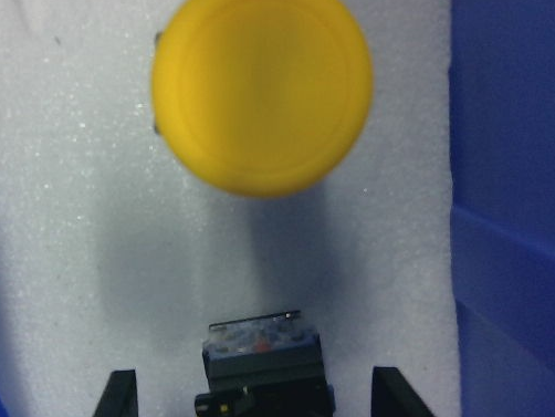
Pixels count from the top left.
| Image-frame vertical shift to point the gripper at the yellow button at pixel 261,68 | Up |
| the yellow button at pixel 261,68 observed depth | 0.085 m |
